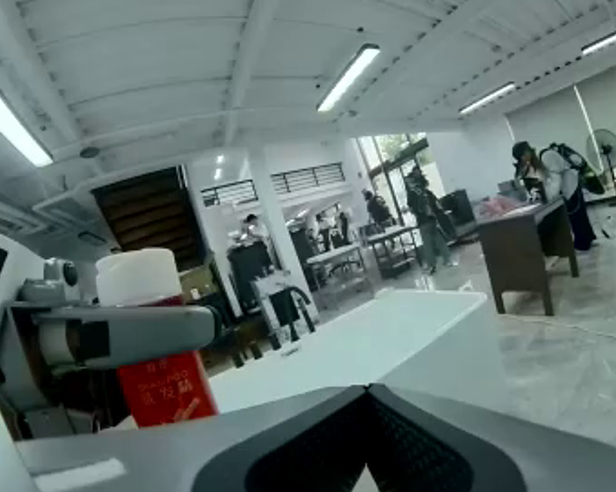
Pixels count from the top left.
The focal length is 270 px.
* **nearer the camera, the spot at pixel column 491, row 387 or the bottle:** The bottle.
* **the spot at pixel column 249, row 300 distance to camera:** 3.87 m.
